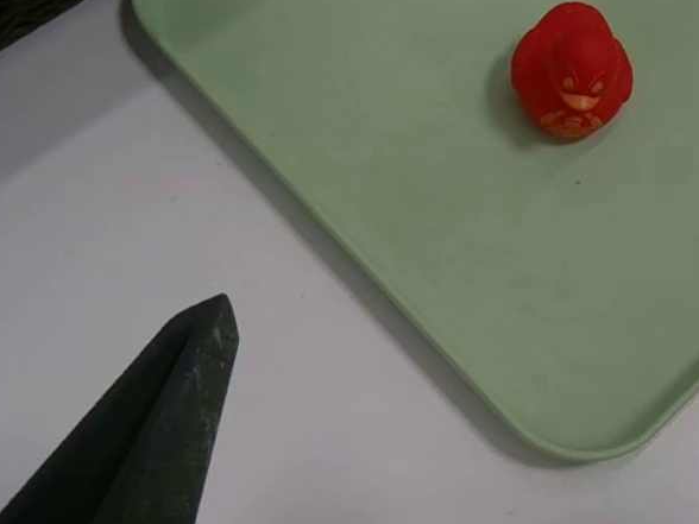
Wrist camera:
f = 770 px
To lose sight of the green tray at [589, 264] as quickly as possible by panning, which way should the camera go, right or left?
Left.
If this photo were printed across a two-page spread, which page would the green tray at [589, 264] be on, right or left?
Right.
